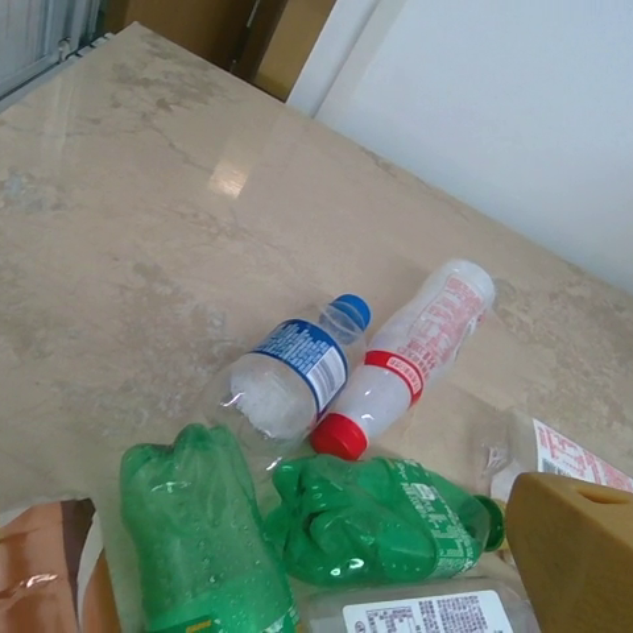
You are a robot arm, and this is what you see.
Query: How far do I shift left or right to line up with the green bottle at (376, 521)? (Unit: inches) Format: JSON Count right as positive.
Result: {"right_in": 2.5}
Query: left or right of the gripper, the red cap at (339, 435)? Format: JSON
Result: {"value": "right"}
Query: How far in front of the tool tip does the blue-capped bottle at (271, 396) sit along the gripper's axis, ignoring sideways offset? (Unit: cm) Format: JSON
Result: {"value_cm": 14.6}
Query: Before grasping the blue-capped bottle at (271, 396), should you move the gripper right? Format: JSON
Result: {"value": true}
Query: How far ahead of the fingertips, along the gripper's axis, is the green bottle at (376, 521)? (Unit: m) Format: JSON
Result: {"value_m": 0.109}
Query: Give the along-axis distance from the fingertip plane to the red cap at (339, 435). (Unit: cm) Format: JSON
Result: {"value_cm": 16.8}
